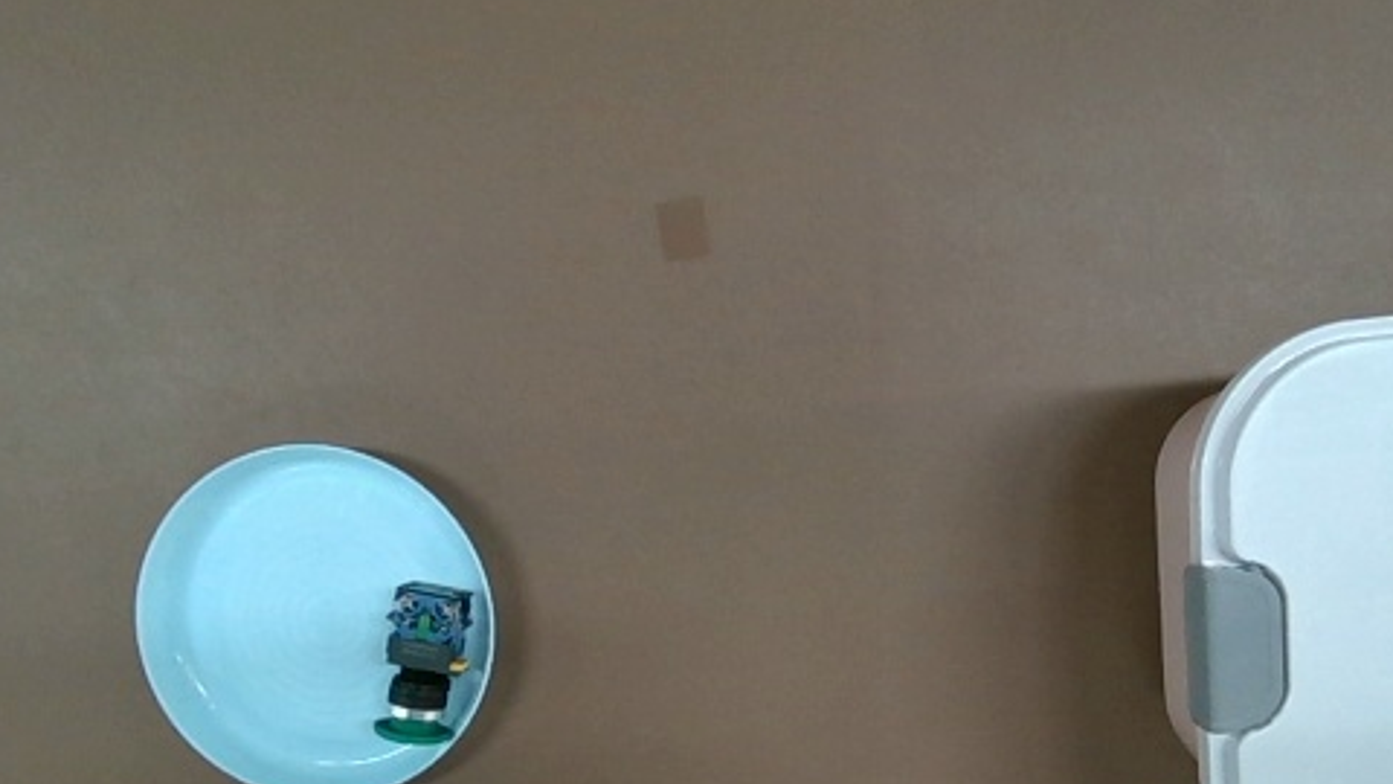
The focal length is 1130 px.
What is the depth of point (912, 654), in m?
0.59
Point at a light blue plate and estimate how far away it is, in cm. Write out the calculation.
Pixel: (274, 567)
Opposite edges: (137, 622), (491, 622)
Size in pixels = 491 - 137 = 354 px
Real size ≈ 18.5 cm
Distance = focal length · real size / size in pixels = 1130 · 18.5 / 354 = 59.1 cm
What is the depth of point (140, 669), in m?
0.60
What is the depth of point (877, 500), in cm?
57.8
